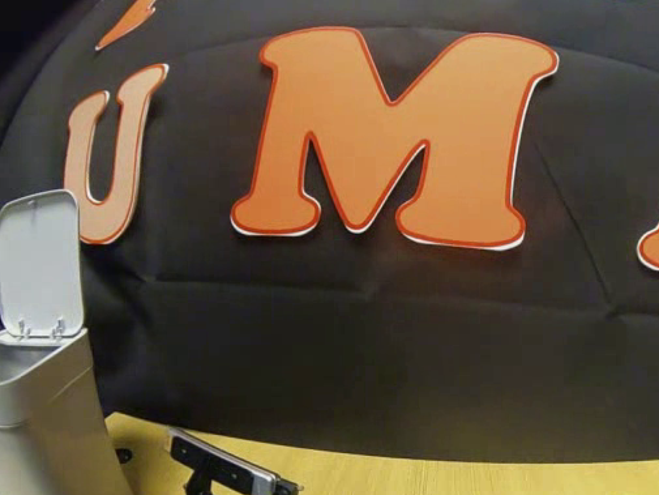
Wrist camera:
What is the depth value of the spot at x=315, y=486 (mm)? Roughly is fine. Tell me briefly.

The depth is 560 millimeters.

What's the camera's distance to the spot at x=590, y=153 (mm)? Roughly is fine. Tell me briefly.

About 442 millimeters from the camera.

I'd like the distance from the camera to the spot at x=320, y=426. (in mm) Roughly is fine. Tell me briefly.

Approximately 610 millimeters.

